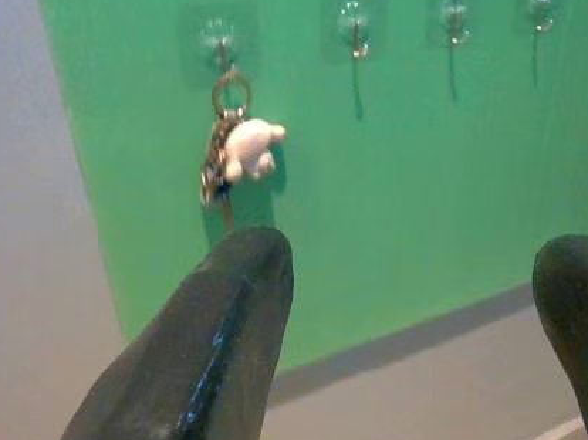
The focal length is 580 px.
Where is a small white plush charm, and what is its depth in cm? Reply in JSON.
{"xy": [249, 156], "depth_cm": 37.0}
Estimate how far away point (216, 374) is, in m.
0.063
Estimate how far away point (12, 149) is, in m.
0.325
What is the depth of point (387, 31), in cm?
41.5
